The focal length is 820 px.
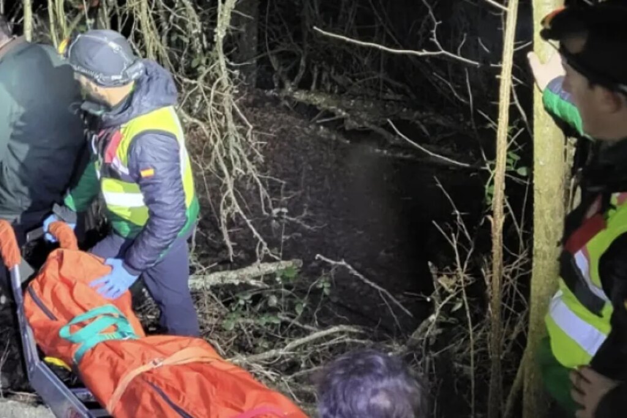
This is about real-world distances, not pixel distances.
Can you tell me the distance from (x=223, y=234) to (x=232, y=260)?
0.21 meters

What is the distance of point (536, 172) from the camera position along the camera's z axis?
105 inches

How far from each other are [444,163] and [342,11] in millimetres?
2567

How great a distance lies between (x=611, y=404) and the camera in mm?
1785

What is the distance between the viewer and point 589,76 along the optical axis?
178 centimetres

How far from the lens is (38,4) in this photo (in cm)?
558

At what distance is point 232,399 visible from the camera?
2291 millimetres

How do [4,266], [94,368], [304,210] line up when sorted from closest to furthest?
[94,368], [4,266], [304,210]

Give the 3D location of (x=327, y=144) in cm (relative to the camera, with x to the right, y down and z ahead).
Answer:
(13, -61, 771)

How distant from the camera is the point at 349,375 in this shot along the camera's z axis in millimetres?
1937

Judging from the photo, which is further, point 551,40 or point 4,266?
point 4,266

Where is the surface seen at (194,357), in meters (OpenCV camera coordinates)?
(-0.37, 0.46, 2.55)

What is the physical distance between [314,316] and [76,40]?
228 centimetres

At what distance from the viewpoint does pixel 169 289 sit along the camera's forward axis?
3.38 m

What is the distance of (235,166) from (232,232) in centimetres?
88

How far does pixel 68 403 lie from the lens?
107 inches

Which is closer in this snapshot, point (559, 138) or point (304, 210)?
point (559, 138)

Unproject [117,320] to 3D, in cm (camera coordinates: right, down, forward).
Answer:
(-66, 37, 274)

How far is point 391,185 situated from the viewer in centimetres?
677

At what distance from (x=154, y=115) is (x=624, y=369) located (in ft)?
5.98

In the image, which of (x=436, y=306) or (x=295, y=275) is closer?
(x=436, y=306)

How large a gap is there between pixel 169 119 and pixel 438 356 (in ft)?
6.47

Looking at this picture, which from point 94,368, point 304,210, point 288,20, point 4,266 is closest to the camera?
point 94,368
